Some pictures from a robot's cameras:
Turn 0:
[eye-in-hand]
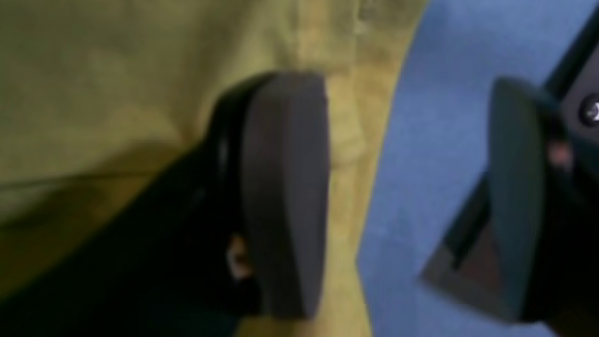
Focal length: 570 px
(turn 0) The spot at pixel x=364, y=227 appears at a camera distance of 17cm.
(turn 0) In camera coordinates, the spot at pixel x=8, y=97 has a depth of 14cm.
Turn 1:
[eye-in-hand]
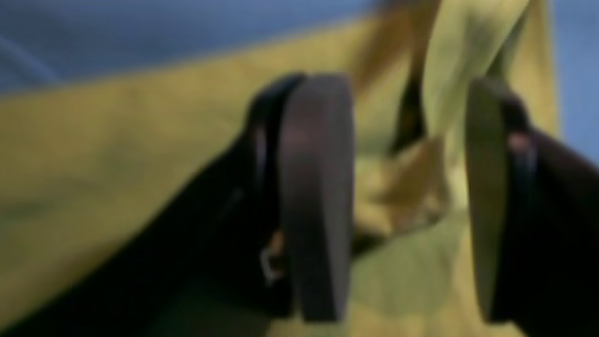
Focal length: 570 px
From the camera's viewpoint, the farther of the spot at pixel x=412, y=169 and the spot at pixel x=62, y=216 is the spot at pixel x=62, y=216.
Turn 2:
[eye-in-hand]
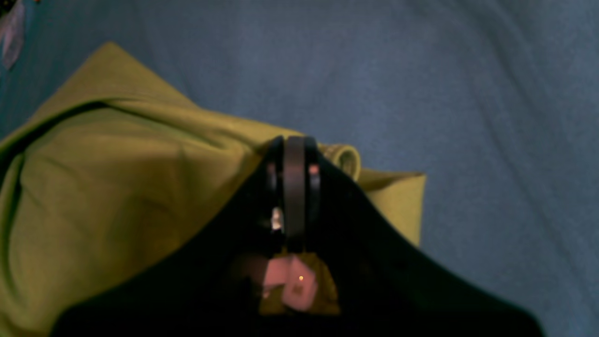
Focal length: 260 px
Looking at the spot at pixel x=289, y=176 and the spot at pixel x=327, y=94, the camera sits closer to the spot at pixel x=289, y=176.
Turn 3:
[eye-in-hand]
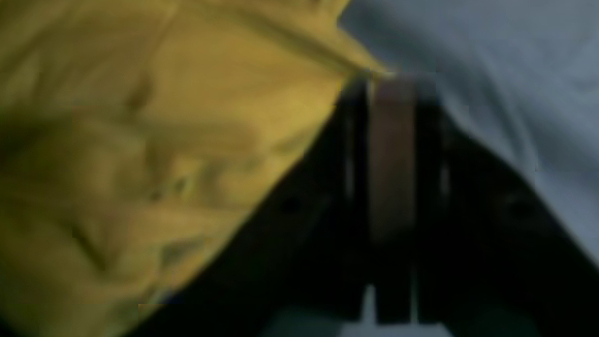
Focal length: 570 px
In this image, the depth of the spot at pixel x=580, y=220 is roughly 25cm.
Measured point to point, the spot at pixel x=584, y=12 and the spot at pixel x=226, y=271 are 27cm apart.
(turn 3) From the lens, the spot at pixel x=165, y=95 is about 27cm away.
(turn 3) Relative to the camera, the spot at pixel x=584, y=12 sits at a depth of 27cm.
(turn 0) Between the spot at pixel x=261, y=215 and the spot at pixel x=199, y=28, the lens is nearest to the spot at pixel x=261, y=215.
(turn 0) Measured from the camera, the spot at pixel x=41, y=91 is 14cm away.
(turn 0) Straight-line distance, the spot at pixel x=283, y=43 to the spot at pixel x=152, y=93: 3cm.
